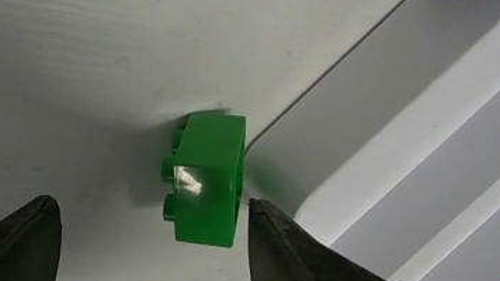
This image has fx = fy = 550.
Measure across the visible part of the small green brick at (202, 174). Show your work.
Physical size: about 4.4 cm
Endpoints: (199, 243), (206, 111)
Size in pixels = sqrt((206 - 199)^2 + (243 - 111)^2) = 132 px
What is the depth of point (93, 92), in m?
0.171
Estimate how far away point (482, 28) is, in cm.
17.5
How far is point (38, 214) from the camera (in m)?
0.127
